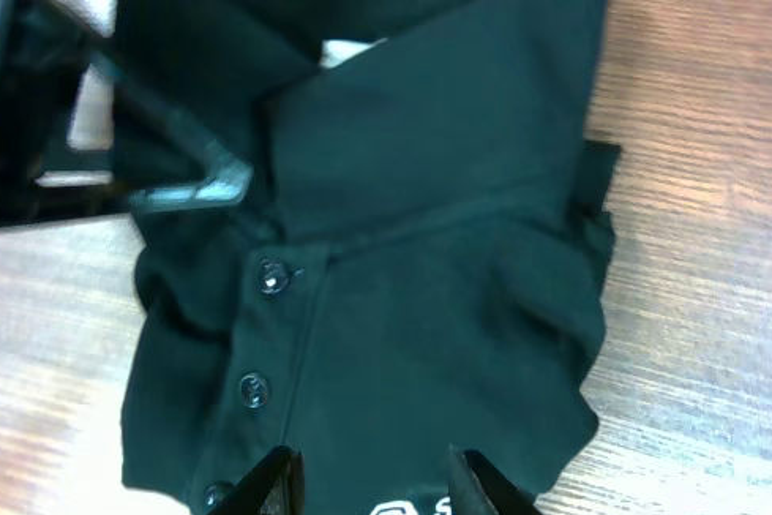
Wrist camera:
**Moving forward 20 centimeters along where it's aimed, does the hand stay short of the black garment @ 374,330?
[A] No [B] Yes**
A

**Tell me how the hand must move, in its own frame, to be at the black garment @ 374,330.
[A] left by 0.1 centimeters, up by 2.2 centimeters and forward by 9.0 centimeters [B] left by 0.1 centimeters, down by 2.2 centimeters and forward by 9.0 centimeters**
B

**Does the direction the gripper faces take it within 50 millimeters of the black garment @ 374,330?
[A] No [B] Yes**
B

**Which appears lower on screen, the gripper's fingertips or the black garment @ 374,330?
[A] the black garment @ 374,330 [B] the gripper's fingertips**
B

